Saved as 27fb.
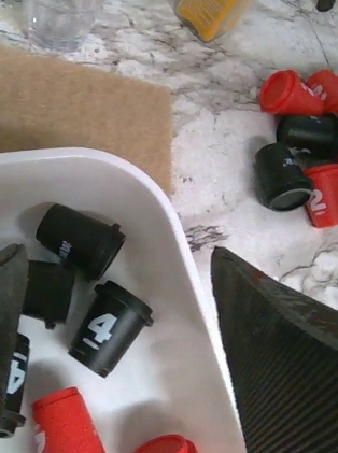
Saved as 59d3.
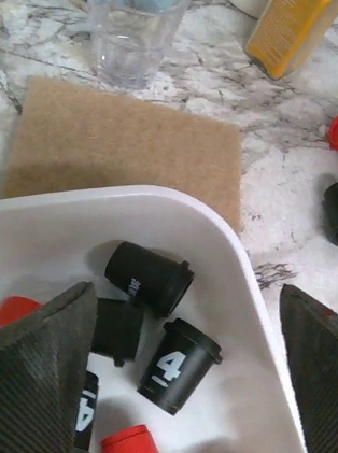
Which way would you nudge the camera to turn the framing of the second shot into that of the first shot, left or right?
right
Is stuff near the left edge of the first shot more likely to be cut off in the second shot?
no
